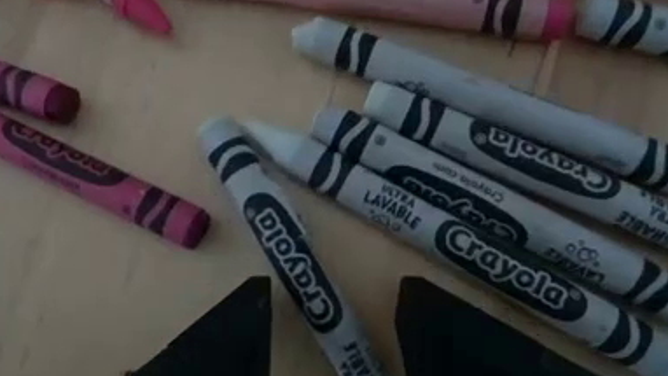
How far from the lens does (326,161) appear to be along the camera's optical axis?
108 millimetres

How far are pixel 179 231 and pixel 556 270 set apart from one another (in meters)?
0.070

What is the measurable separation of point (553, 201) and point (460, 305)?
32mm

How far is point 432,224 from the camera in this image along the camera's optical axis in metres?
0.104

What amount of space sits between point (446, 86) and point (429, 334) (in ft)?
0.156

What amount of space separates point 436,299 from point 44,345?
0.076 metres

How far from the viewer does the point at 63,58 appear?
118mm

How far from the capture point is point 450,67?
112mm

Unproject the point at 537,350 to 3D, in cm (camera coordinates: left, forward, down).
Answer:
(-2.7, 7.6, 2.1)

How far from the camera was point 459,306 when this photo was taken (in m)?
0.091

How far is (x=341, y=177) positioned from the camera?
108 mm

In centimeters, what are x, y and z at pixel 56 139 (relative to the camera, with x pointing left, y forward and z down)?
(5.7, 11.2, -1.0)

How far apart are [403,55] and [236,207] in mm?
44

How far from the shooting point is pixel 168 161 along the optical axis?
0.372 ft

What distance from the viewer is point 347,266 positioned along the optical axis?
10.9cm

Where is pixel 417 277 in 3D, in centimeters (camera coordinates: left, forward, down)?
(-1.5, 10.9, 1.7)

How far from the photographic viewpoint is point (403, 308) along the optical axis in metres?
0.102

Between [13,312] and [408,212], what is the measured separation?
8.1cm
